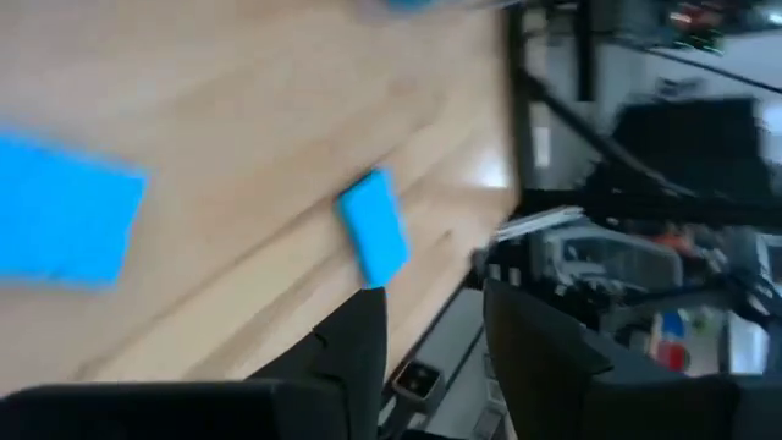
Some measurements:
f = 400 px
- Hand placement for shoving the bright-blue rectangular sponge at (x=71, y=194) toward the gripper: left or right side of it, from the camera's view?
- left
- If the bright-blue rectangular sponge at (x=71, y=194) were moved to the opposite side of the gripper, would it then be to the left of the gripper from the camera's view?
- no
